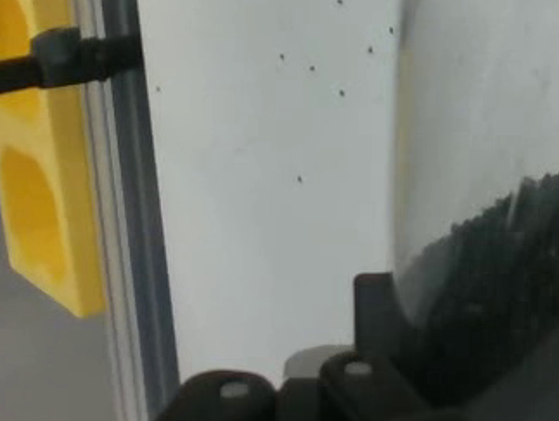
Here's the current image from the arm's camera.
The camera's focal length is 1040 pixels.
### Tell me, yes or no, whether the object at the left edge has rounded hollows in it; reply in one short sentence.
Yes, the object at the left edge has rounded hollows in it.

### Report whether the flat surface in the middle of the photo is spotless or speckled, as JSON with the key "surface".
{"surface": "speckled"}

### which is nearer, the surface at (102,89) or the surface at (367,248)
the surface at (367,248)

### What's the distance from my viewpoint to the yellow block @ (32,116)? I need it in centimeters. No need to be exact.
88 centimeters

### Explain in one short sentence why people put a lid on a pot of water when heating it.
A lid traps heat and steam, so the water boils sooner.

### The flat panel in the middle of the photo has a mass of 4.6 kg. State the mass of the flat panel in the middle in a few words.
4.6 kg.

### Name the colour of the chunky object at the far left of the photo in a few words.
Bright yellow.

